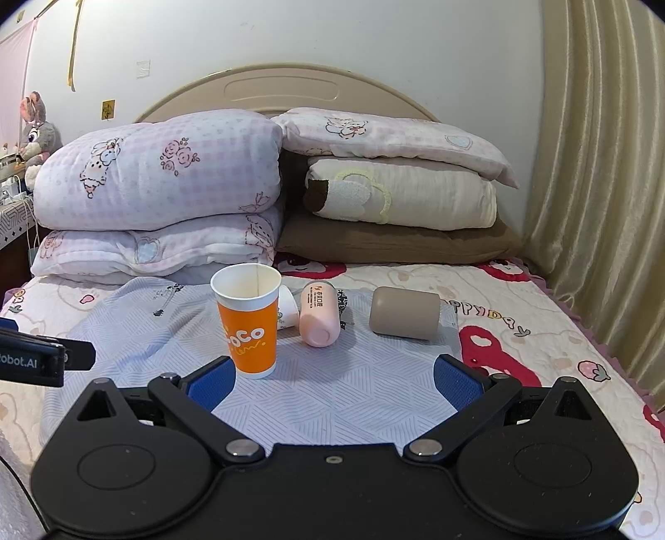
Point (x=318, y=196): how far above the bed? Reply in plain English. Relative to the bed, the height of point (x=318, y=196) is 0.156 metres.
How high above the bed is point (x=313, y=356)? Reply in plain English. Measured up from the bed, point (x=313, y=356) is at 0.000 metres.
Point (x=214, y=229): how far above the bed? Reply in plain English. Measured up from the bed, point (x=214, y=229) is at 0.106 metres.
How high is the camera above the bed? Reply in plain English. The lens's height over the bed is 0.301 metres.
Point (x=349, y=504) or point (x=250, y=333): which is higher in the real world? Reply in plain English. The one that's higher is point (x=349, y=504).
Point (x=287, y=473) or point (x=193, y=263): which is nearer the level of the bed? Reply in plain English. Of point (x=287, y=473) and point (x=193, y=263), point (x=193, y=263) is lower.
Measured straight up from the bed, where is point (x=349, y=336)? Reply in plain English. Point (x=349, y=336) is 0.000 metres above the bed.
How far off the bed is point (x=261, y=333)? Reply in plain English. Relative to the bed, the height of point (x=261, y=333) is 0.080 metres.
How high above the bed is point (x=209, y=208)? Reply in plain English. Point (x=209, y=208) is 0.148 metres above the bed.
